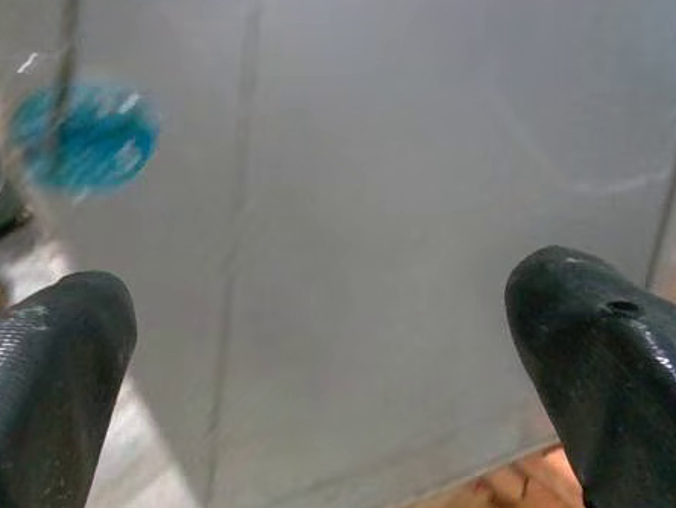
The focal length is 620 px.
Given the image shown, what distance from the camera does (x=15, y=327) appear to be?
6.9 centimetres

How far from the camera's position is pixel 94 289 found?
0.088 m

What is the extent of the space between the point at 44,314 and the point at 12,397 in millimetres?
15

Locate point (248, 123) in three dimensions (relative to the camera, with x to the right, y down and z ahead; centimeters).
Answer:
(-5.1, -7.3, 34.6)

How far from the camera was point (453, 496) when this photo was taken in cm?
87.5

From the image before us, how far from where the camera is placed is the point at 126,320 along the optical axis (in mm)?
96

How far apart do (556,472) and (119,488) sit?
25.18 inches

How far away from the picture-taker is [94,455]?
0.082 metres

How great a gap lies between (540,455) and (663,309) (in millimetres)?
706

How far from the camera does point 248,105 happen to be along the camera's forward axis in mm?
339

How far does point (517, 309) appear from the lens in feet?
0.334

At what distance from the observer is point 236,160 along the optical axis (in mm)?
355

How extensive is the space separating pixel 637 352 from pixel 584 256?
29 mm

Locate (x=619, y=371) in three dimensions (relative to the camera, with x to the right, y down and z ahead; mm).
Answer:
(32, 14, 74)

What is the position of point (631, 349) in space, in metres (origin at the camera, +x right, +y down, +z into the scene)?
(0.033, 0.011, 0.072)

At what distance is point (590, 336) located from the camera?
0.262 ft
